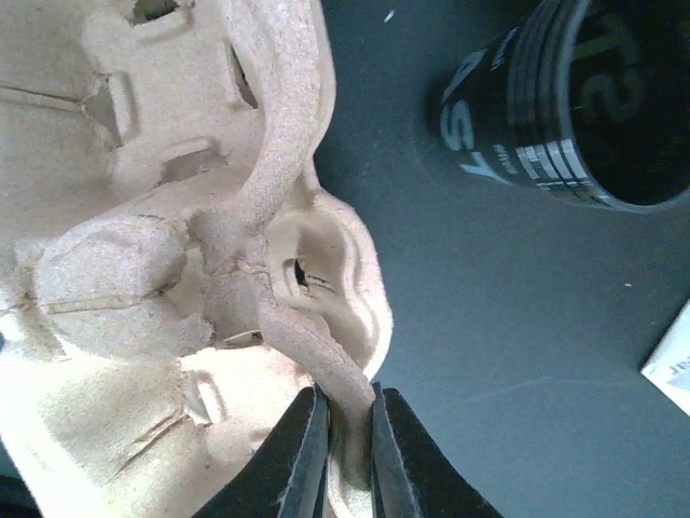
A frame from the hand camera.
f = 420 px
(1) Is the separation between the spot at pixel (438,228) and the camera under 60 centimetres?
Solution: yep
(2) please estimate depth for the spot at pixel (96,103)
Don't use digits.
Solution: eighteen centimetres
(3) I want to know how far the spot at pixel (657,141) is from the camera. Don't use digits.
Solution: eighteen centimetres
